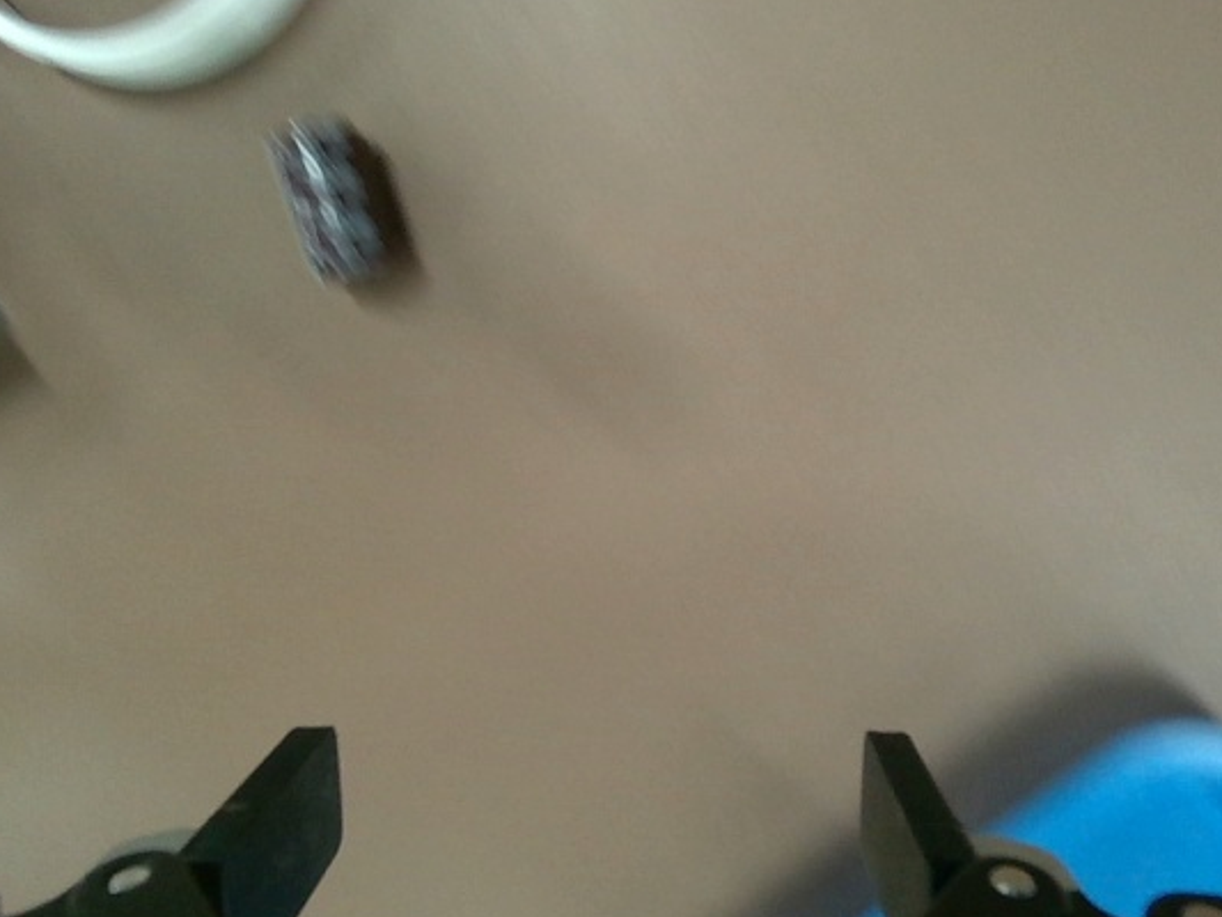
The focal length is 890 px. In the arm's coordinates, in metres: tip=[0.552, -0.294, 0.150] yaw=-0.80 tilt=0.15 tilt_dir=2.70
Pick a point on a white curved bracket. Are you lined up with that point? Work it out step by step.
White curved bracket: at (232, 10)
Going straight down, the gripper lands at: (687, 556)
Offset right in the image ≈ -0.148 m
Offset up in the image ≈ 0.190 m
Image right, in the arm's axes = (cos(yaw), sin(yaw)) = (cos(-0.80), sin(-0.80)) = (0.697, -0.717)
Image up, in the arm's axes = (-sin(yaw), cos(yaw)) = (0.717, 0.697)
Move = offset right × image right + offset up × image up = -0.148 × (0.697, -0.717) + 0.190 × (0.717, 0.697) = (0.033, 0.239) m
New position = tip + move = (0.552, -0.294) + (0.033, 0.239) = (0.585, -0.055) m
Length of the move = √(0.033² + 0.239²) = 0.241 m
Lined up (within 0.02 m)? 0.241 ≥ 0.02, so no
